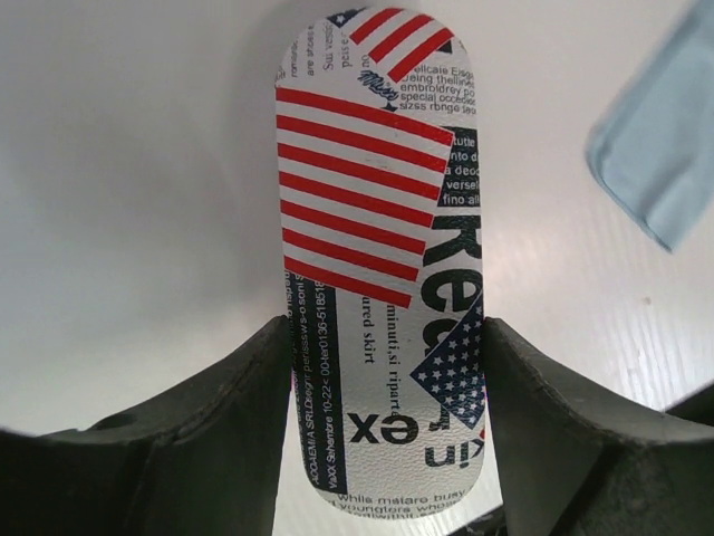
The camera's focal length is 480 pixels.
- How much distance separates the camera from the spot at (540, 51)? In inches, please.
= 6.9
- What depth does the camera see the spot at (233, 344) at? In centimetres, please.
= 18.0
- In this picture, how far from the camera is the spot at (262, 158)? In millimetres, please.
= 164
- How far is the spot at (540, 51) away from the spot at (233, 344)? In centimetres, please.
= 15.7
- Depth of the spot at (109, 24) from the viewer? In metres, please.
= 0.145
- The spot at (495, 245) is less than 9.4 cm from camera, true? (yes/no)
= no
